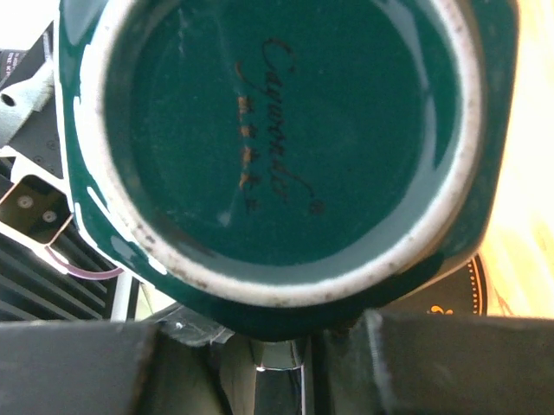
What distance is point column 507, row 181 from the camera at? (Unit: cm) 24.5
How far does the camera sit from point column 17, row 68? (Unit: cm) 21.9
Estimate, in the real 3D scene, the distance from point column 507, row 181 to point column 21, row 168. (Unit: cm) 33.4
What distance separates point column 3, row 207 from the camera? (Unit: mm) 257
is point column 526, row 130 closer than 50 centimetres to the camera Yes.
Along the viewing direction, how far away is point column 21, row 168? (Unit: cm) 26.0
